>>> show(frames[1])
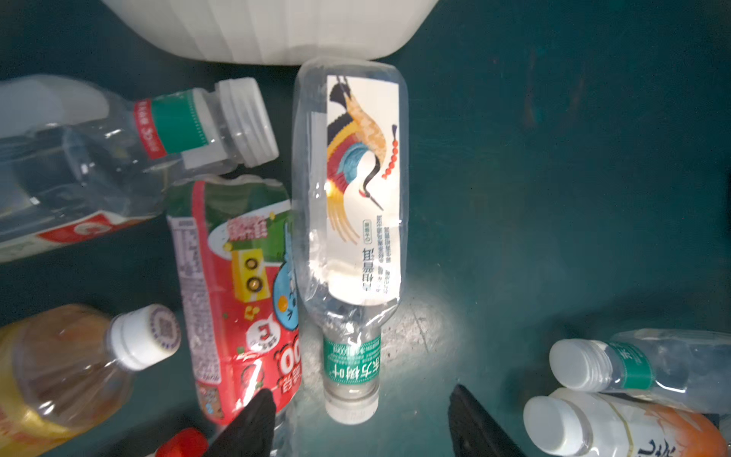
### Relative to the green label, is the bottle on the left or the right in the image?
Right.

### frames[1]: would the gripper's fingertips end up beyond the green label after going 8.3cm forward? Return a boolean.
True

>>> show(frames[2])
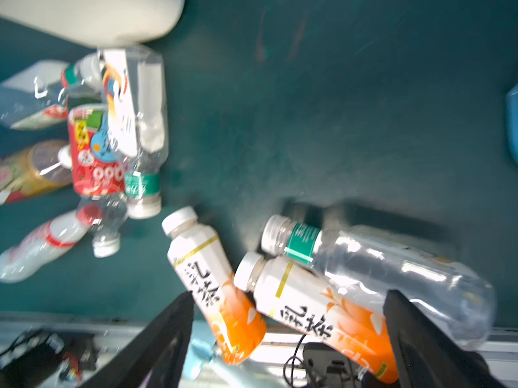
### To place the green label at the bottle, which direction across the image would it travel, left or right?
Left.

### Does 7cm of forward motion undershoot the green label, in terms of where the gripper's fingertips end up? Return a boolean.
True

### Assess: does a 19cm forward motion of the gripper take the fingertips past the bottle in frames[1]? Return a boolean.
True

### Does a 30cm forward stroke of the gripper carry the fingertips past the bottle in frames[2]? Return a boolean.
True

